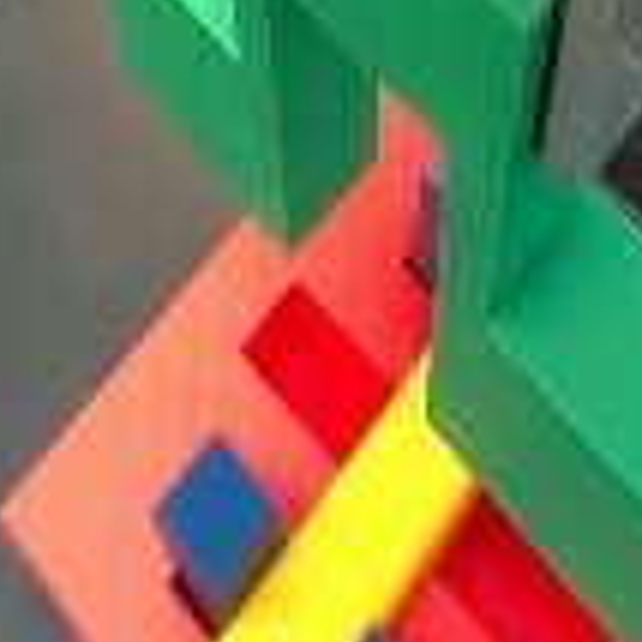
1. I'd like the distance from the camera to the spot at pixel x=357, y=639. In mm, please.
325
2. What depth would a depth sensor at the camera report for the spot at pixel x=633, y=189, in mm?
468
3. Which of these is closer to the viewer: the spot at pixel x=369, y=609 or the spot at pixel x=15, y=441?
spot at pixel x=369, y=609
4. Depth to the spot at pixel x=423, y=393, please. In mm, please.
354
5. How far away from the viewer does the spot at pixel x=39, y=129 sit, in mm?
497
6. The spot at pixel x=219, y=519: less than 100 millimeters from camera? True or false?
False.
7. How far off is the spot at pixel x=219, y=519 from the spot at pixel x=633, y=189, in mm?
266
